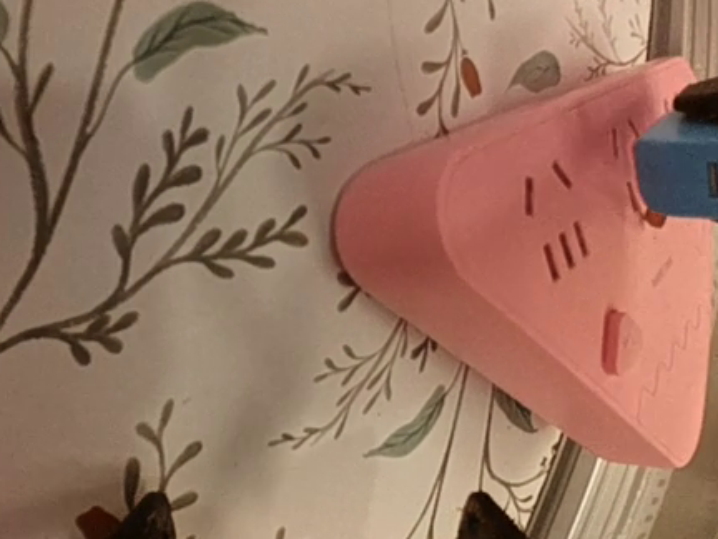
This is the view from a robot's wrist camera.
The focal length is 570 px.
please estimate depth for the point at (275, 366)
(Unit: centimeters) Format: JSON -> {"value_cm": 11.1}
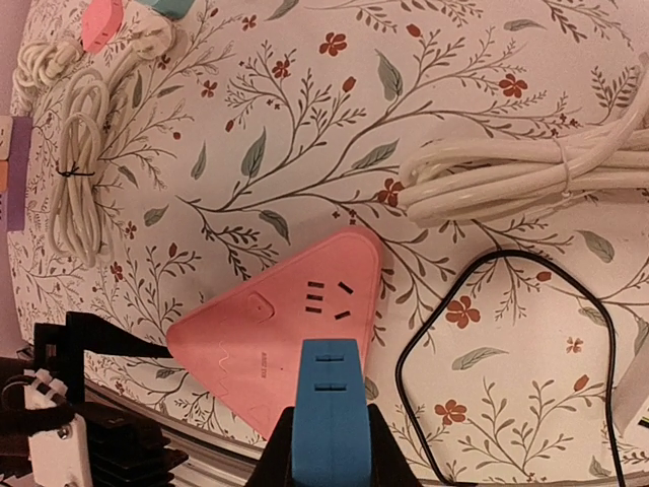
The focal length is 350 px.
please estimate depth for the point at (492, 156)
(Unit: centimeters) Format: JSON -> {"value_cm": 13.2}
